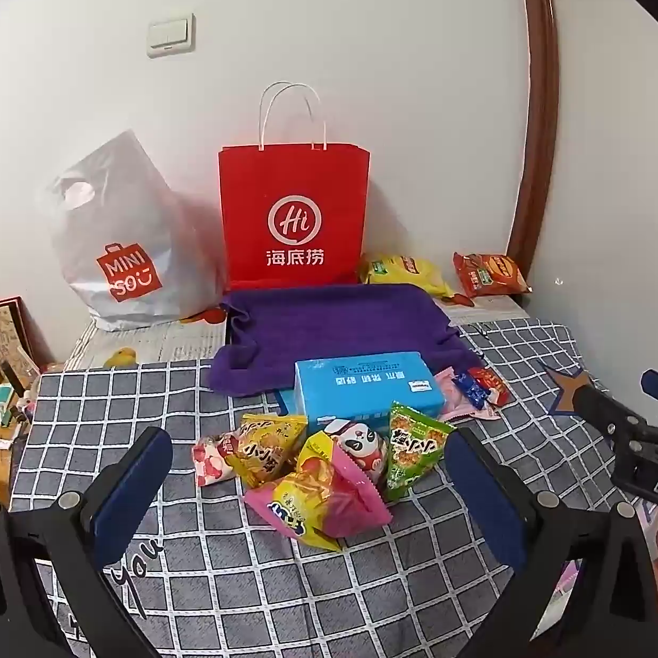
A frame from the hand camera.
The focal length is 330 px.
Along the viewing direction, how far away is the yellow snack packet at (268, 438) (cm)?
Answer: The yellow snack packet at (268, 438) sits about 28.2 cm away.
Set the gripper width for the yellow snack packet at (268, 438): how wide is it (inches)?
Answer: Around 2.0 in across.
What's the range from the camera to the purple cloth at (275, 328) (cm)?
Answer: Somewhere near 51.1 cm.
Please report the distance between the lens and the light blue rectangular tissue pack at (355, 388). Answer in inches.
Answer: Its depth is about 13.3 in.
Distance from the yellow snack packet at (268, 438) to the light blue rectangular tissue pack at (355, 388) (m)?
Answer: Approximately 0.107 m.
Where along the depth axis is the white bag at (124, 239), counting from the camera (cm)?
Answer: I'd say 40.6 cm.
